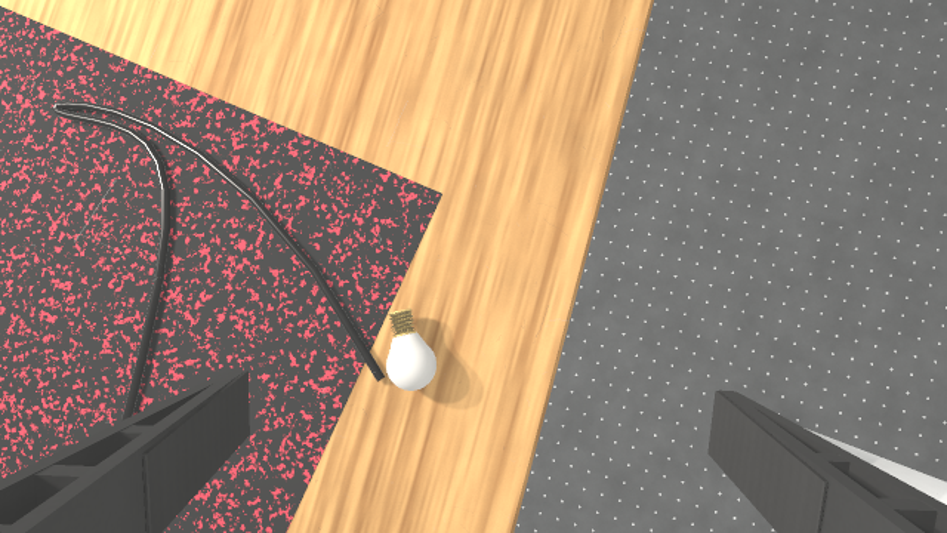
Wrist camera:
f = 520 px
* **the point at (309, 126) side-to-side offset from the gripper axis:** 105 millimeters left.
* **Cam-frame TCP up/down to face the point at (309, 126):** Up.
* **EE-frame delta to the point at (145, 36):** 223 millimeters left, 150 millimeters up, 262 millimeters forward.
* **fingertips → the bulb:** 168 millimeters.
* **tool tip to the point at (221, 290):** 262 millimeters.
